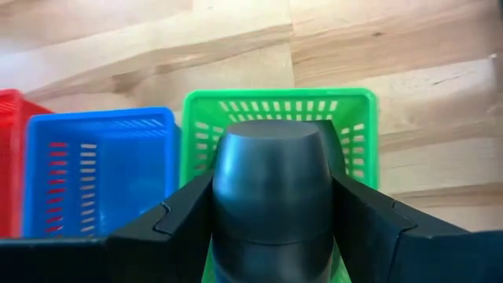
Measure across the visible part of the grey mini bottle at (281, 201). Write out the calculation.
Physical size ~ 4.0 cm
Endpoints: (214, 201), (332, 201)
Size in pixels = 332 - 214 = 118 px
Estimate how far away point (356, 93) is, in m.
0.14
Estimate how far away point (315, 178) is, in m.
0.08
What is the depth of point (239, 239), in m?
0.08
